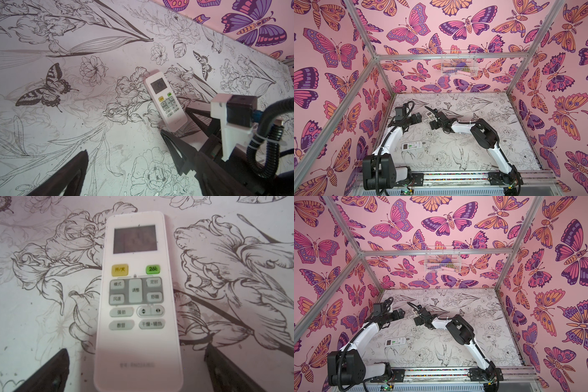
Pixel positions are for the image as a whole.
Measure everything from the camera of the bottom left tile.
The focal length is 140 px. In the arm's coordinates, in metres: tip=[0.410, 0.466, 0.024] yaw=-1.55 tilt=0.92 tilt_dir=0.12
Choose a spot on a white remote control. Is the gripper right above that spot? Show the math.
White remote control: at (136, 295)
Where the gripper would land: (135, 356)
Error right in the image ~ 0.002 m
Error up in the image ~ 0.037 m
Image right, in the arm's axes = (cos(yaw), sin(yaw)) = (cos(-1.55), sin(-1.55)) = (0.021, -1.000)
Image up, in the arm's axes = (-sin(yaw), cos(yaw)) = (1.000, 0.021)
Move = error right * image right + error up * image up = 0.002 * (0.021, -1.000) + 0.037 * (1.000, 0.021) = (0.037, -0.001) m
Goal = tip + move = (0.410, 0.466) + (0.037, -0.001) = (0.447, 0.465) m
Length of the move = sqrt(0.037**2 + (-0.001)**2) = 0.037 m
Lined up (within 0.02 m)? 0.037 >= 0.02, so no
